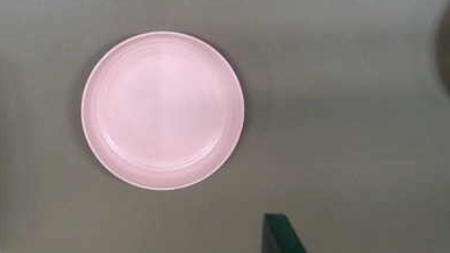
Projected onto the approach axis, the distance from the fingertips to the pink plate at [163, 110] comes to 40 cm.
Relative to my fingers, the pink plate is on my right.
